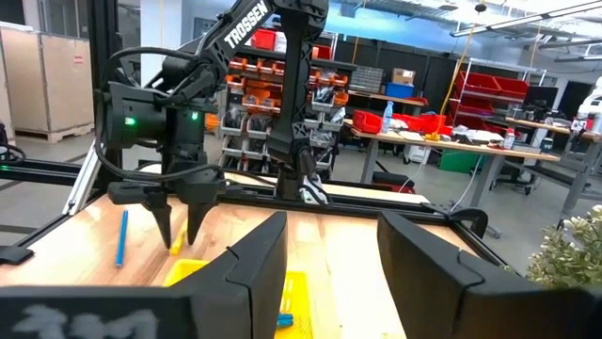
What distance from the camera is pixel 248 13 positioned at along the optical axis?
1.451 feet

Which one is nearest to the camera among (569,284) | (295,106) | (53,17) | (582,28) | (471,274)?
(471,274)

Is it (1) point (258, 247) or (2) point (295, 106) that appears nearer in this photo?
(1) point (258, 247)

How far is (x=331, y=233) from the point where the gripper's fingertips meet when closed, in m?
0.471

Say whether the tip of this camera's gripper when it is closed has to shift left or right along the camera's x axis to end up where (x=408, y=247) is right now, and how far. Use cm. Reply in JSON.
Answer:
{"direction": "right", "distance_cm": 1.7}

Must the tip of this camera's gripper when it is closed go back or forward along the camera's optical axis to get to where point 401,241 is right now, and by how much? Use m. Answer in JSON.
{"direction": "back", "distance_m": 0.026}

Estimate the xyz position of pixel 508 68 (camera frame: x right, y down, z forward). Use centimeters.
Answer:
(311.3, -155.3, 455.3)

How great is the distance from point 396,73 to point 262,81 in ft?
8.734

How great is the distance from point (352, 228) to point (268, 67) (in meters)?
1.789

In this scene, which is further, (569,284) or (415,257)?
(569,284)

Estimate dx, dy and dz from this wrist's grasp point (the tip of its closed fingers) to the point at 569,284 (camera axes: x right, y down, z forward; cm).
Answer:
(20.1, 7.2, 12.9)

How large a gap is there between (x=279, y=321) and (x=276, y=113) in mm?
1976

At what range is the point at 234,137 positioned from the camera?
2256 millimetres

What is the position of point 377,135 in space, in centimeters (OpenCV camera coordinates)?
(54.7, -26.1, 221.8)

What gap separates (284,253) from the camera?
94mm

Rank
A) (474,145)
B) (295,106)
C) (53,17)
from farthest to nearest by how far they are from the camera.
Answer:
(53,17) > (474,145) > (295,106)

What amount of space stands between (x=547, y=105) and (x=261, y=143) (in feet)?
11.814

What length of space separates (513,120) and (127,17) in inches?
216.55

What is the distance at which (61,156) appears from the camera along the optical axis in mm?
2872

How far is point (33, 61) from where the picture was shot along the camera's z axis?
2972mm

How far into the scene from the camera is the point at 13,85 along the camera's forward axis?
9.883ft

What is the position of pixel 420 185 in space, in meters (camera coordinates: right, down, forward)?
(1.345, 0.170, 3.450)

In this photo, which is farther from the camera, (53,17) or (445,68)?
(445,68)

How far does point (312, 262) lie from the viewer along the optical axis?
472 millimetres

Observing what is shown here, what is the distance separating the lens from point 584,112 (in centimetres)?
280.0

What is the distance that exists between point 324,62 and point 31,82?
9.944ft

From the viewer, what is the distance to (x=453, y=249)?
0.242ft
